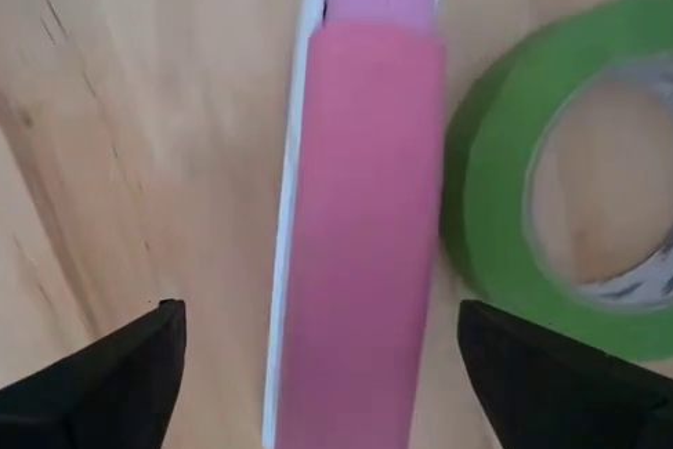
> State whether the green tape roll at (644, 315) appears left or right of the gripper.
right
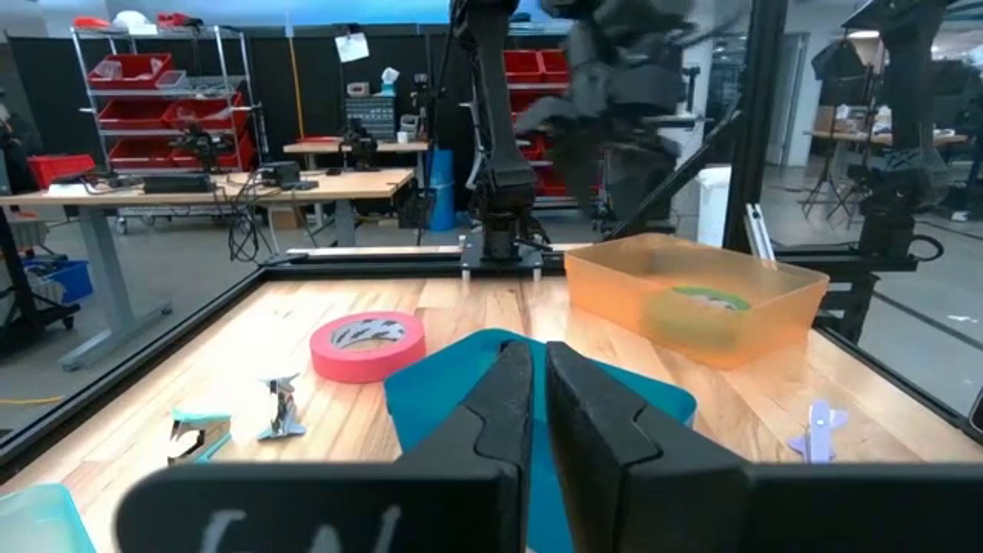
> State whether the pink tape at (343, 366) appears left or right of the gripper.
left
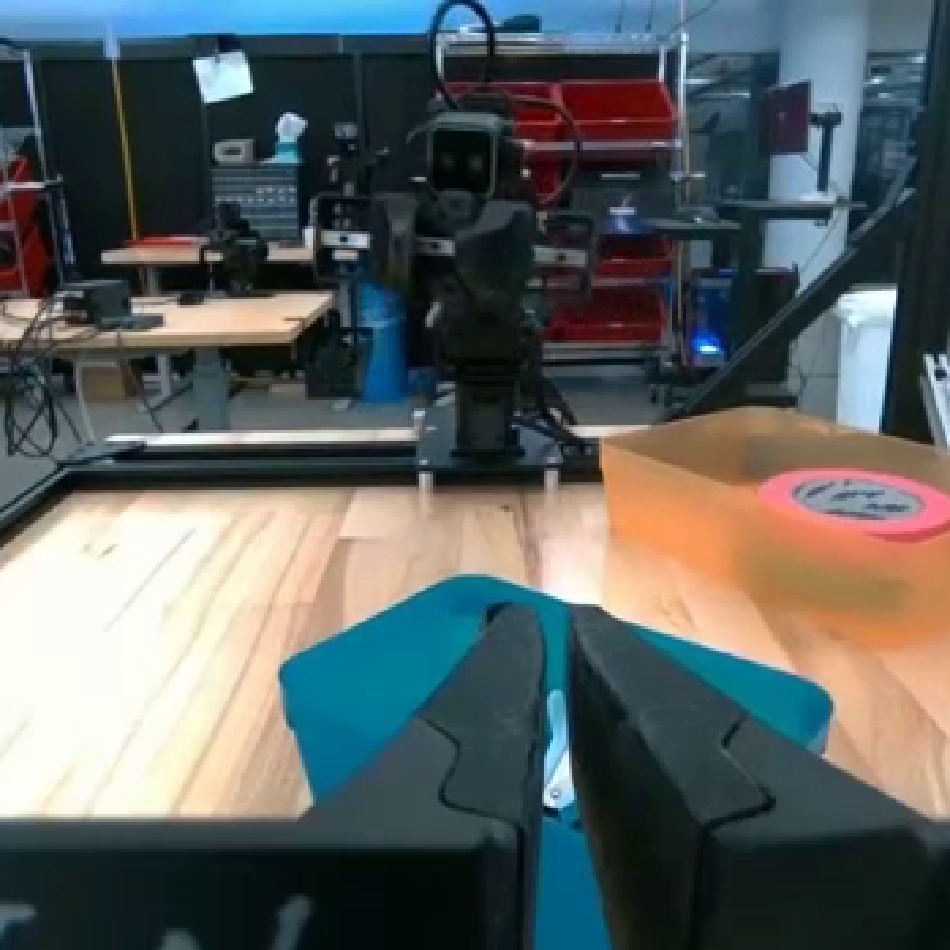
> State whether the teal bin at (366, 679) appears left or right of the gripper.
left
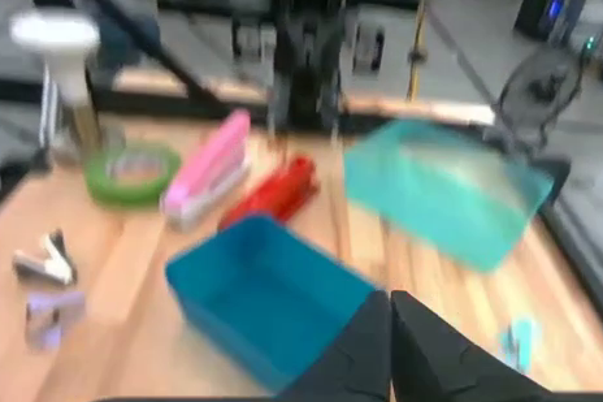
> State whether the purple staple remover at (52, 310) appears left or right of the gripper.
left
